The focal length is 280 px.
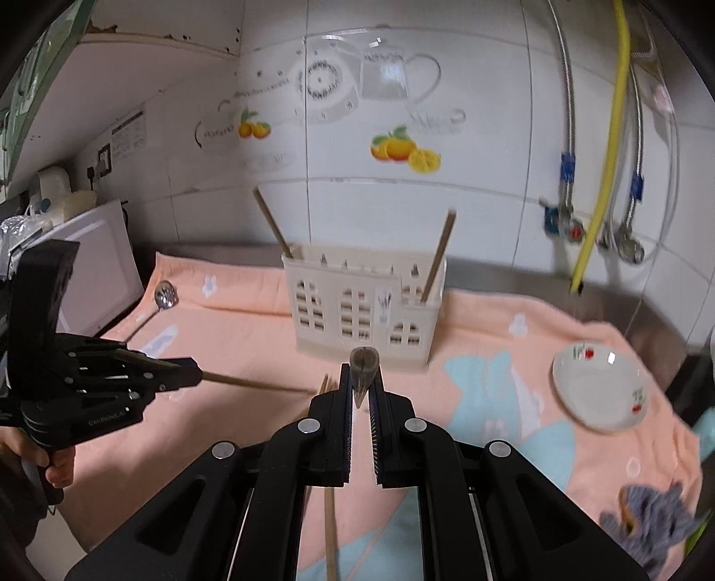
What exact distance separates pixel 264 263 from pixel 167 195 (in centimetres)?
29.5

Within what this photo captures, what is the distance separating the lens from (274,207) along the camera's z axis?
0.423 m

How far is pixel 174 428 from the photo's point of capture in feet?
0.830

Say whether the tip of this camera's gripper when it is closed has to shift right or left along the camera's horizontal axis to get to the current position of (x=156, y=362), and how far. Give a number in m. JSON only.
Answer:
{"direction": "left", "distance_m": 0.153}

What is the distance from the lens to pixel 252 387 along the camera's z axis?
0.313m

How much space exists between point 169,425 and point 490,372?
431 millimetres

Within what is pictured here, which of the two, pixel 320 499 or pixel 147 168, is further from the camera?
pixel 147 168

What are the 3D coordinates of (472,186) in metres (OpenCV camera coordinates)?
(0.161, -0.164, 0.337)

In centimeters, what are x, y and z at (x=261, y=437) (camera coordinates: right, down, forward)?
(-10.4, 14.6, 26.2)

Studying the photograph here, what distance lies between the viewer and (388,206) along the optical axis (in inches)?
15.11

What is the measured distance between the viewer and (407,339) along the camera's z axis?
32.7 cm

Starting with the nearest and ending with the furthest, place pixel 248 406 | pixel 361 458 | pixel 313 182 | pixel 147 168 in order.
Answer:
pixel 361 458
pixel 248 406
pixel 313 182
pixel 147 168

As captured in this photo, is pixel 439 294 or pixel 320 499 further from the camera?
pixel 439 294

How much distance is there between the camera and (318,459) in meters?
0.067

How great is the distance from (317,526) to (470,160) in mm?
459

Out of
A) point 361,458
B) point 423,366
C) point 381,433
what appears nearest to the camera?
point 381,433

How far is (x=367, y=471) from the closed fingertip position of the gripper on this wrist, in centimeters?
16.6

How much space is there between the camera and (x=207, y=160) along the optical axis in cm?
39.8

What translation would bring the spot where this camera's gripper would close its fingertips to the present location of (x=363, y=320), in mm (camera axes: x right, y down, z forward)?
(7, -17, 197)

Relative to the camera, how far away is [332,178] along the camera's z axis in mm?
379

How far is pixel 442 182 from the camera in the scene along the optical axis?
1.135 ft

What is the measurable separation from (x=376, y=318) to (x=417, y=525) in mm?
229

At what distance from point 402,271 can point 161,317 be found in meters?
0.476

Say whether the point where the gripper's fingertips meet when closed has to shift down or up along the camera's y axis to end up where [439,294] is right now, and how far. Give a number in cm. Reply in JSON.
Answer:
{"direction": "up", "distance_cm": 4.8}

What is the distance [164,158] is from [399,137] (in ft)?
1.543

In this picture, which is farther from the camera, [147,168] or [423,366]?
[147,168]

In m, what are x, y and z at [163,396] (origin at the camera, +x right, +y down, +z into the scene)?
(-0.264, 0.127, 0.293)
